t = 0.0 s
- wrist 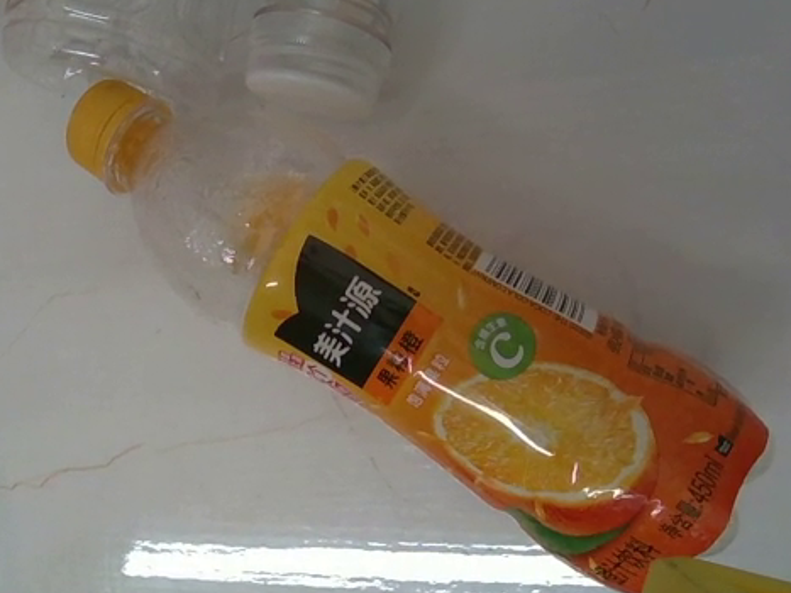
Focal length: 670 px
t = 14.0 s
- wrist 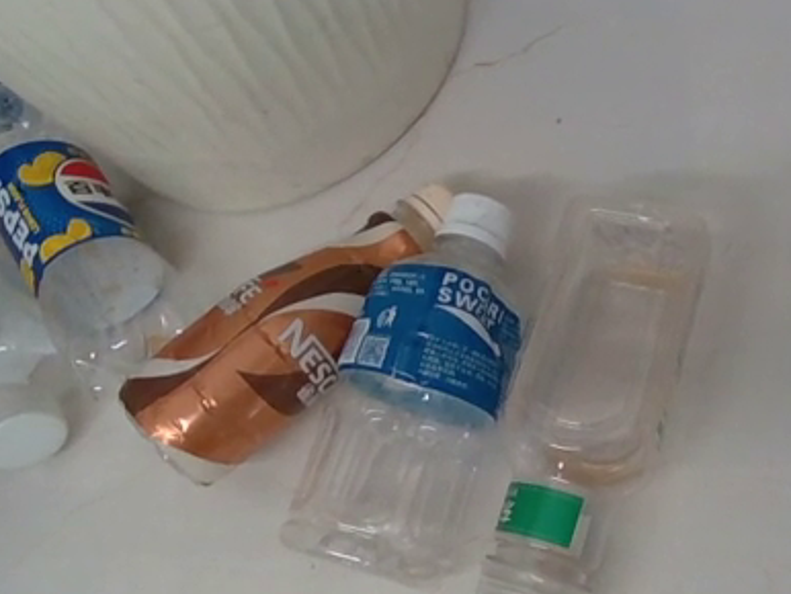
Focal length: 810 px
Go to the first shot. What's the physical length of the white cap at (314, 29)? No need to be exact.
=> The longest measurement of the white cap at (314, 29) is around 38 mm.
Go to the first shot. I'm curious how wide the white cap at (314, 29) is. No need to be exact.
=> To grasp the white cap at (314, 29), the gripper must open about 25 mm.
